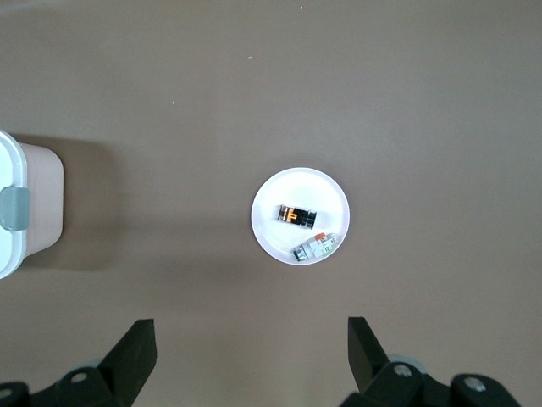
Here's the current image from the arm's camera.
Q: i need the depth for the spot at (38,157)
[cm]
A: around 55.5 cm
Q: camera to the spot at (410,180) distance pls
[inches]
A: around 24.5 in
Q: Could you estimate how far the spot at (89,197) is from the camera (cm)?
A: around 64.2 cm
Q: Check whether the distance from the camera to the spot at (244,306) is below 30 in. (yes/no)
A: yes
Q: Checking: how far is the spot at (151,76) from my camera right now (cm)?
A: around 61.6 cm
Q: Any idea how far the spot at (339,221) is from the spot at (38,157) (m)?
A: around 0.546 m
